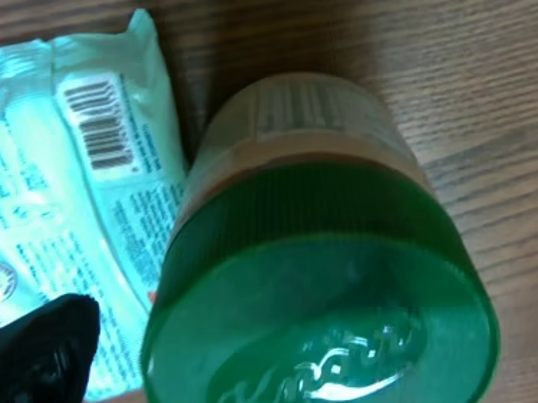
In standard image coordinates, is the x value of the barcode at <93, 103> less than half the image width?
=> yes
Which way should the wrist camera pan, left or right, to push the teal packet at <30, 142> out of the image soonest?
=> right
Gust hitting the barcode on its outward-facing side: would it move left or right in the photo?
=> right
